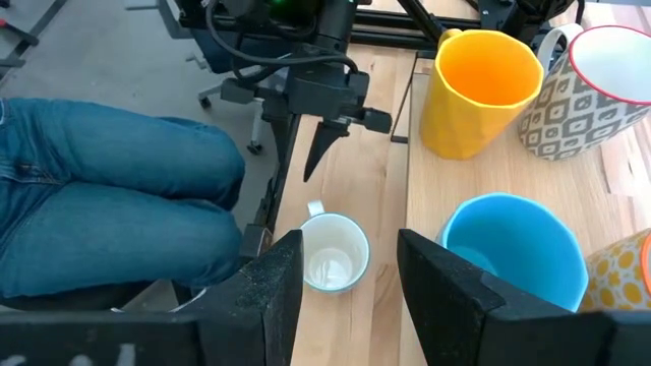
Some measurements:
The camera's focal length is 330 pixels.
In this camera frame, the fingers aim at the grey-patterned mug at (593, 101) once they move up.
Distance from the claw tips to the blue mug at (502, 233) is estimated at 20.5 cm.
To center on the grey-patterned mug at (593, 101), the arm must translate right.
From the viewpoint of this photo, the grey-patterned mug at (593, 101) is 25.5 cm away.
